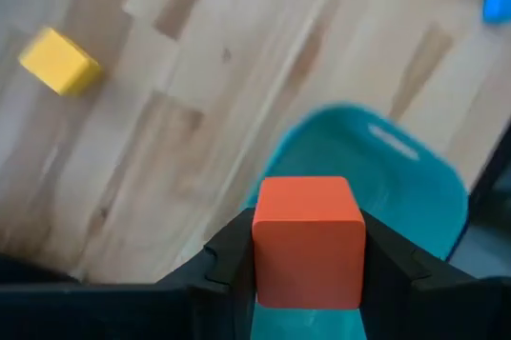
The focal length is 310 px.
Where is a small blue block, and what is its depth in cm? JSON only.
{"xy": [504, 11], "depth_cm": 28.1}
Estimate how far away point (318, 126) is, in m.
0.273
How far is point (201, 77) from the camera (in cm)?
25.4
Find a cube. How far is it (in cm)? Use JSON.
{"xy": [307, 227], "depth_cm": 8.2}
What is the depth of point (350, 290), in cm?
8.6
